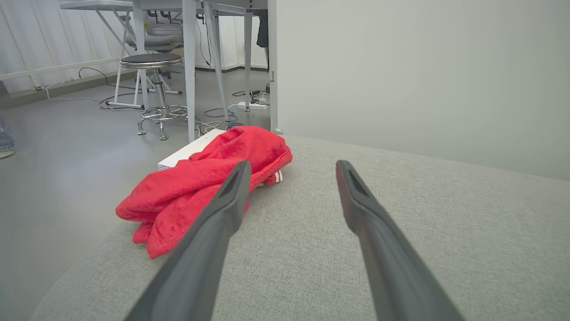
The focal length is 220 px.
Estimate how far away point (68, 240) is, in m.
0.708
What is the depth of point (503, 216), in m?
0.290
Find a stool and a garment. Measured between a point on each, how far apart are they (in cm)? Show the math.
Stool: pixel (160, 87), depth ≈ 131.5 cm
Garment: pixel (209, 178), depth ≈ 27.3 cm
Offset across the image ≈ 79.2 cm
Depth offset = 131.5 - 27.3 = 104.2 cm
Straight-line distance = √(offset across the image² + depth offset²) = √(79.2² + 104.2²) = 130.9 cm
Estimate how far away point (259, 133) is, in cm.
32.0
